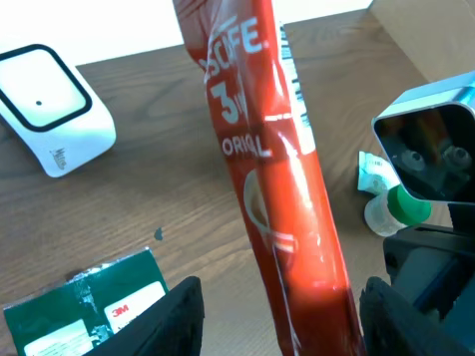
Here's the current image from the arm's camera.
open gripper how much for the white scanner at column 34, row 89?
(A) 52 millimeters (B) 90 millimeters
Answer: B
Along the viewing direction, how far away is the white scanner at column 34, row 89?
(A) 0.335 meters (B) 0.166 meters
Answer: A
